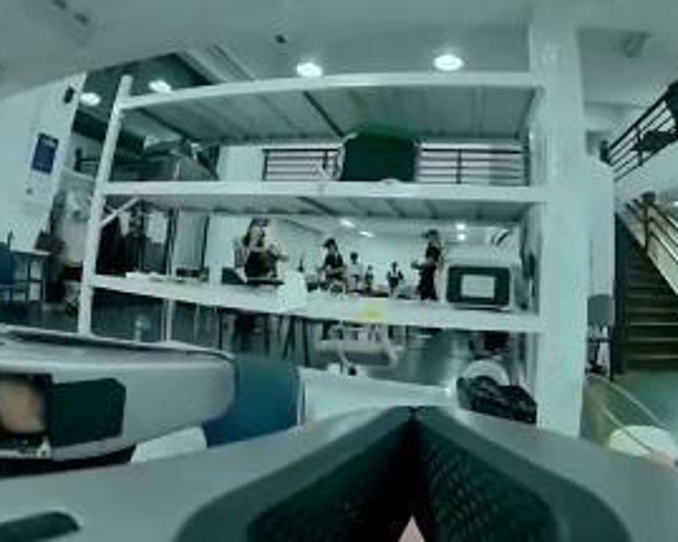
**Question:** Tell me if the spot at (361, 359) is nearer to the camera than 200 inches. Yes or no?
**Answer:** Yes

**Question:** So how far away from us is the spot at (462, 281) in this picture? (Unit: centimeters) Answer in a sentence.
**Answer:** The depth of the spot at (462, 281) is 128.4 centimeters.

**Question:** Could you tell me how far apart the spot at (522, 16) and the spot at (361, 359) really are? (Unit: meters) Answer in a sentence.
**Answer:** The segment joining the spot at (522, 16) and the spot at (361, 359) has a length of 2.115 meters.

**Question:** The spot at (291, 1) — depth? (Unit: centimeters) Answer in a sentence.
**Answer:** The z-distance from the camera to the spot at (291, 1) is 197.8 centimeters.

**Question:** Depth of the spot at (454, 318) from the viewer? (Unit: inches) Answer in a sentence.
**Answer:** The estimated depth of the spot at (454, 318) from the camera is 44.8 inches.

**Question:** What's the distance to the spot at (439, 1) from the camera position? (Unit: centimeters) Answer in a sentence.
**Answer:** The spot at (439, 1) lies at roughly 173.0 centimeters from the camera.

